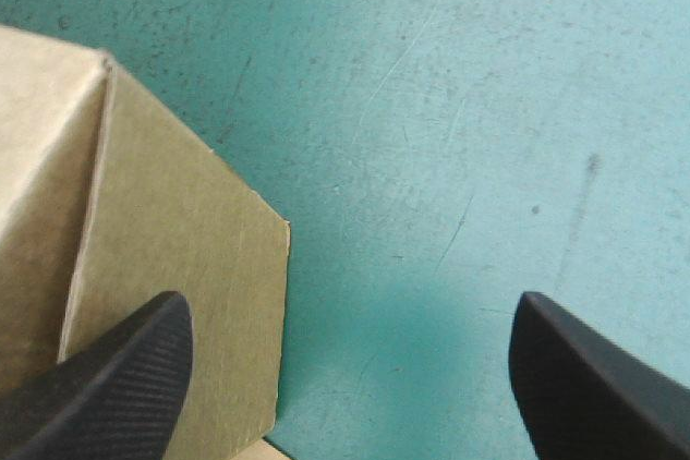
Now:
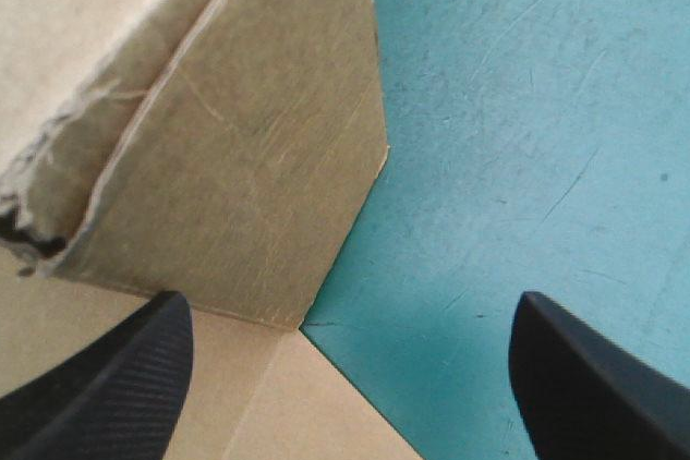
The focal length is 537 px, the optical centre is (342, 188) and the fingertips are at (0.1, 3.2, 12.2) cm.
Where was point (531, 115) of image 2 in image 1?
[410, 170]
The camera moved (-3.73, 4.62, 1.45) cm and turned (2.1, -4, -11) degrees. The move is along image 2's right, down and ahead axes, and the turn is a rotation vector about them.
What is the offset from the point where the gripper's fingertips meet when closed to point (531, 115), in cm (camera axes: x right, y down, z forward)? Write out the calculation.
Match in image 1: (410, 170)
Lens distortion: small
Corrected for the turn = (410, 170) rotated by (-2.1, 4, 11) degrees = (449, 207)
Parallax in y = 207 − 115 = 92 px
Pixels from centre = 207 − 188 = 19 px
Depth = (focal length × move down − pixels from centre × move ahead) ÷ parallax = (537 × 4.62 − 19 × 1.45) ÷ 92 = (2480.94 − 27.55) ÷ 92 = 2453.39 ÷ 92 = 26.7 cm
Right of the camera = (x − centre x) × depth ÷ focal length = (531 − 342) × 26.7 ÷ 537 = 9.4 cm
Down from the camera = (y − centre y) × depth ÷ focal length = (115 − 188) × 26.7 ÷ 537 = -3.6 cm
From the fingertips = (right, down, depth) − fingertips = (9.4, -3.6, 26.7) − (0.1, 3.2, 12.2) = (9.3, -6.8, 14.5) cm
Between the fingers? no
